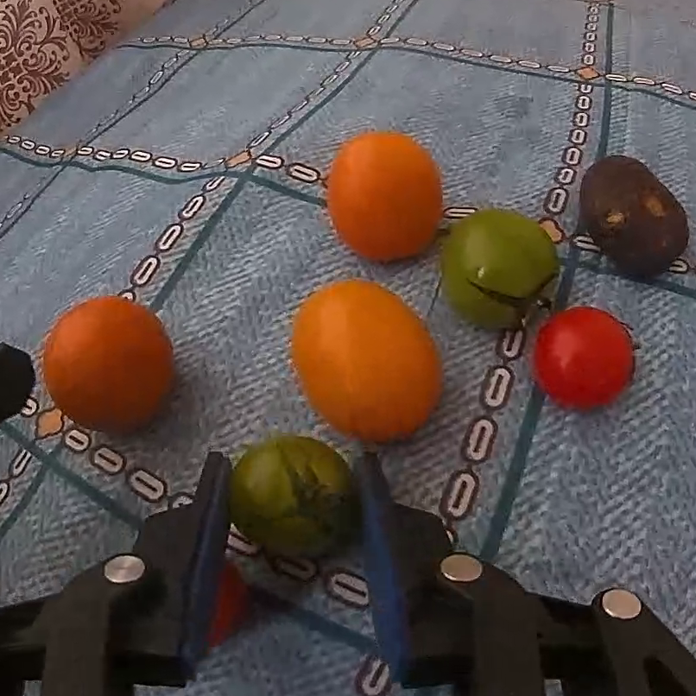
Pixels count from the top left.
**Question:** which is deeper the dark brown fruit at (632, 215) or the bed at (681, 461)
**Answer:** I'd go with the dark brown fruit.

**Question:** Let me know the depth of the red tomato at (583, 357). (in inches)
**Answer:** Depth: 4.6 in.

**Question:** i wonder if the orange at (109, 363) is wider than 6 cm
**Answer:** No

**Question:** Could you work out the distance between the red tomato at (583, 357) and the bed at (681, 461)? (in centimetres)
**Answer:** The distance is about 4.2 cm.

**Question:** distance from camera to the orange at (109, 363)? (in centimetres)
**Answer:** Depth: 13.2 cm.

